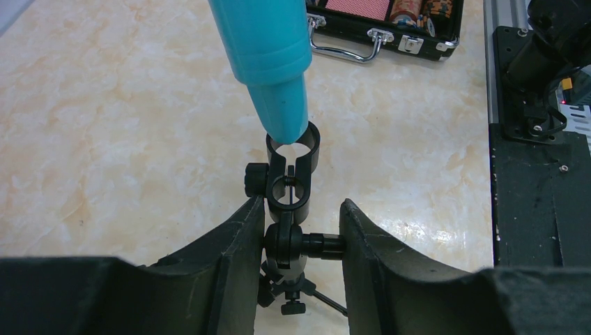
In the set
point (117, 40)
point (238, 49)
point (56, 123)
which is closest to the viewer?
point (238, 49)

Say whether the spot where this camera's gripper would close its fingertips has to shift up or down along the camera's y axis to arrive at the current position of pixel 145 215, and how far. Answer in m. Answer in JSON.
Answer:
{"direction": "down", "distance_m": 0.033}

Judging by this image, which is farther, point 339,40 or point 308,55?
point 339,40

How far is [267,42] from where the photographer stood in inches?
3.95

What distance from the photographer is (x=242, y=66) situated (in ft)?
0.350

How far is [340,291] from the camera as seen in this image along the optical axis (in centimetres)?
29.8

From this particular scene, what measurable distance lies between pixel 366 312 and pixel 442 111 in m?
0.373

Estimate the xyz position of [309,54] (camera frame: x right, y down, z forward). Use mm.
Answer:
(4, -43, 113)

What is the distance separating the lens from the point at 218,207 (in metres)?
0.334

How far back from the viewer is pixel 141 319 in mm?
42

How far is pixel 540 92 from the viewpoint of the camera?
37.8 cm

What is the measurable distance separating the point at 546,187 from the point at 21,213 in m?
0.591

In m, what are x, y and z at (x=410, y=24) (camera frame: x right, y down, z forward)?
(0.149, -0.192, 0.402)

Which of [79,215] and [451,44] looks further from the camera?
[451,44]

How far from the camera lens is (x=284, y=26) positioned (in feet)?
0.326

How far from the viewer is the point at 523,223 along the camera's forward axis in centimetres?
32.6

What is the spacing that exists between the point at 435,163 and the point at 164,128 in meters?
0.336

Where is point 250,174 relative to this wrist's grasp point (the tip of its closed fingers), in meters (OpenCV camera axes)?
(-0.025, -0.016, 0.000)

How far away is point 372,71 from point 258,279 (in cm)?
36.9

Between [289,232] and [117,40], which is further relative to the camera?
[117,40]

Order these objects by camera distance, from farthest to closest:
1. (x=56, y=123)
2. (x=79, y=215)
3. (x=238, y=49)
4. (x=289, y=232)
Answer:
(x=56, y=123) → (x=79, y=215) → (x=289, y=232) → (x=238, y=49)

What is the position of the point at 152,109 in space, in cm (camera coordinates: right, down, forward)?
(-19.2, -7.5, 38.9)

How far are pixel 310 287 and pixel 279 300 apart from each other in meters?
0.045

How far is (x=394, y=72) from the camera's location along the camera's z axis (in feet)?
1.378

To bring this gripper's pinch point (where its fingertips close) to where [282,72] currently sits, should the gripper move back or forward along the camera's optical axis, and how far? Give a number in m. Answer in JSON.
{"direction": "back", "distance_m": 0.041}

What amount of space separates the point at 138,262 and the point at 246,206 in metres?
0.242

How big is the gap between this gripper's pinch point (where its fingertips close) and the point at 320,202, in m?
0.191
